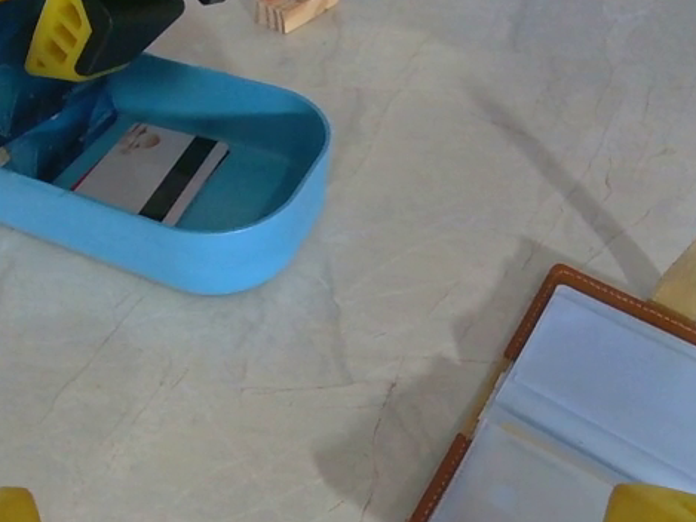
What distance separates the blue tray at 242,248 from the camera in cm? Use a full sentence. The distance from the camera to the blue tray at 242,248 comes out to 21.8 cm.
What distance separates the spot at 251,85 from the camera in cm? Use a full sentence. The distance from the camera to the spot at 251,85 comes out to 27.7 cm.
What distance separates the spot at 340,9 from the camera in cm? Use a full sentence. The distance from the camera to the spot at 340,9 comes out to 42.4 cm.
What distance separates the spot at 591,497 from the camera in cm? Use a full sentence. The distance from the camera to the spot at 591,497 comes out to 19.2 cm.
What distance separates the spot at 402,25 from the camera in cm? Use a full sentence. The distance from the camera to the spot at 402,25 comes out to 41.5 cm.
